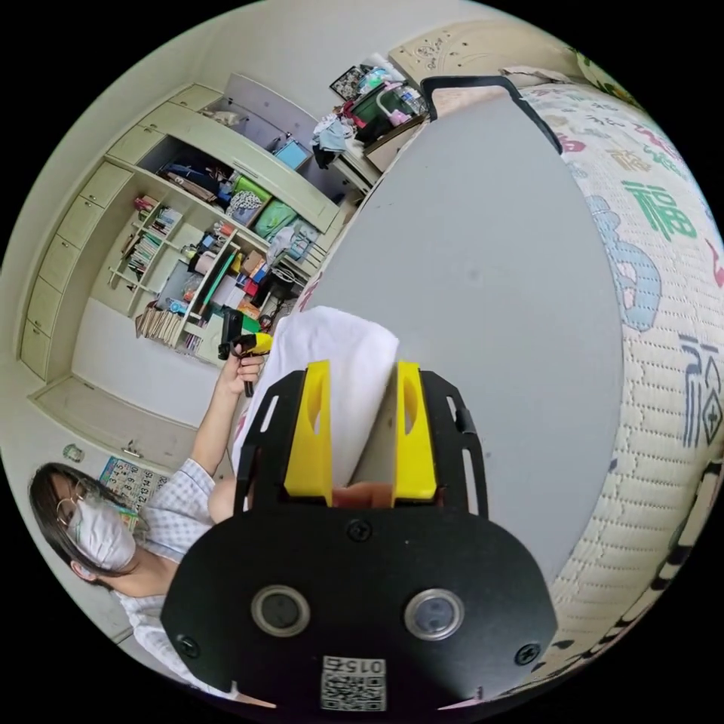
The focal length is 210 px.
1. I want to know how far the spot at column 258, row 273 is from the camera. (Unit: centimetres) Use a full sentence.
The spot at column 258, row 273 lies at roughly 199.0 centimeters from the camera.
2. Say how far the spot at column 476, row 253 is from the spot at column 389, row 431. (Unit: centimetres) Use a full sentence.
The Euclidean distance from the spot at column 476, row 253 to the spot at column 389, row 431 measures 16.6 centimeters.
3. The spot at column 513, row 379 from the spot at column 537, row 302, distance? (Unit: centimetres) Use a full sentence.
The real-world distance between the spot at column 513, row 379 and the spot at column 537, row 302 is approximately 5.6 centimeters.
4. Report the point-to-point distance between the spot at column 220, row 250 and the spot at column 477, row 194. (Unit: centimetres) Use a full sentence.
The segment joining the spot at column 220, row 250 and the spot at column 477, row 194 has a length of 237.2 centimeters.
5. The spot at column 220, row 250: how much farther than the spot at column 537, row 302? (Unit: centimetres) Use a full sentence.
The camera's distance to the spot at column 220, row 250 is greater than its distance to the spot at column 537, row 302 by 157.2 centimeters.
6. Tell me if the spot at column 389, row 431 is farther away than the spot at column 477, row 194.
nope
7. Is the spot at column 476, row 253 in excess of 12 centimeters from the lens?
yep
